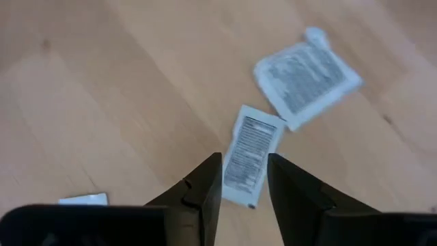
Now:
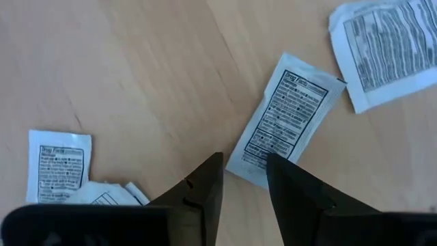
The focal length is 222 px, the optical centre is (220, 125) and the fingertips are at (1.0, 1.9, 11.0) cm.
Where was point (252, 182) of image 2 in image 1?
[234, 201]
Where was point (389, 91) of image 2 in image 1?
[310, 110]
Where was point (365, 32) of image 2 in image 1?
[280, 75]
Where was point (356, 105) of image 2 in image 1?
[291, 126]
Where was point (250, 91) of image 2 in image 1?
[215, 136]
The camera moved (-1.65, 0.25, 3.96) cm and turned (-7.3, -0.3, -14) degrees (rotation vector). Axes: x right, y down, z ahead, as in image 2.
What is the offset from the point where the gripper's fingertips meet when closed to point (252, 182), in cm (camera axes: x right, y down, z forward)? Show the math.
Same point in image 1: (234, 201)
Lens distortion: small
Corrected for the turn = (234, 201) rotated by (7.3, 0.3, 14) degrees = (220, 172)
Parallax in x = 220 - 252 = -32 px
Pixels from centre = 220 - 220 = 0 px
Depth = (focal length * move right - pixels from centre * move ahead) / parallax = (222 * (-1.65) - 0 * 3.96) / (-32) = (-366.3 - 0) / (-32) = -366.3 / (-32) = 11.4 cm
Right of the camera = (x - centre x) * depth / focal length = (252 - 220) * 11.4 / 222 = 1.6 cm
Down from the camera = (y - centre y) * depth / focal length = (182 - 125) * 11.4 / 222 = 2.9 cm
From the fingertips = (right, down, depth) - fingertips = (1.6, 2.9, 11.4) - (1.0, 1.9, 11.0) = (0.6, 1.0, 0.4) cm
Would the fingertips close on that exact spot? maybe
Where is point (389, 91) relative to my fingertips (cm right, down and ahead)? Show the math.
Same point in image 1: (310, 110)
Lens distortion: small
Corrected for the turn = (310, 110) rotated by (7.3, 0.3, 14) degrees = (317, 104)
Parallax in x = 317 - 389 = -72 px
Pixels from centre = 317 - 220 = 97 px
Depth = (focal length * move right - pixels from centre * move ahead) / parallax = (222 * (-1.65) - 97 * 3.96) / (-72) = (-366.3 - 384.12) / (-72) = -750.42 / (-72) = 10.4 cm
Right of the camera = (x - centre x) * depth / focal length = (389 - 220) * 10.4 / 222 = 7.9 cm
Down from the camera = (y - centre y) * depth / focal length = (91 - 125) * 10.4 / 222 = -1.6 cm
From the fingertips = (right, down, depth) - fingertips = (7.9, -1.6, 10.4) - (1.0, 1.9, 11.0) = (6.9, -3.5, -0.6) cm
Would the fingertips close on that exact spot? no
